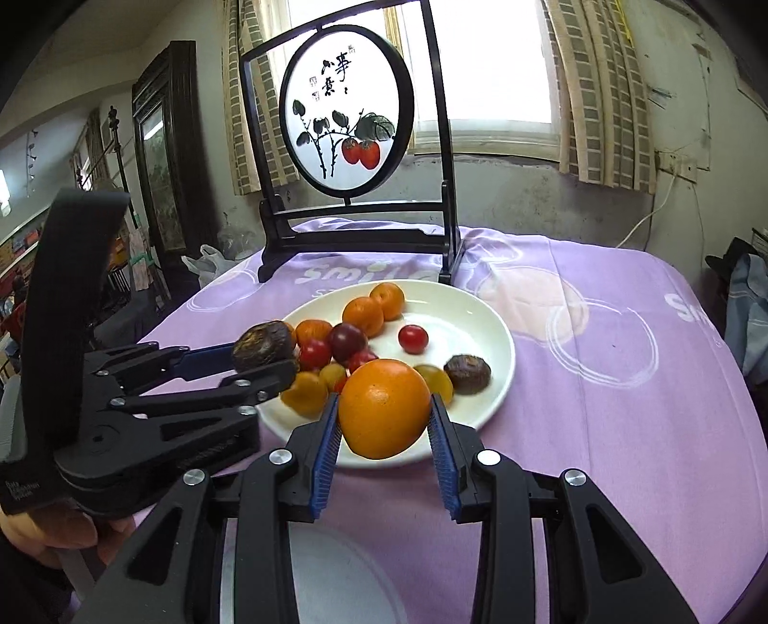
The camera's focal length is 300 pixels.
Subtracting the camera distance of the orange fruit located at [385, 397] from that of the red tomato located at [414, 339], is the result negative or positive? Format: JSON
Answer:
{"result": "positive"}
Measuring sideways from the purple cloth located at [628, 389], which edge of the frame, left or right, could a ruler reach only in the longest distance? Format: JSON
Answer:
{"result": "left"}
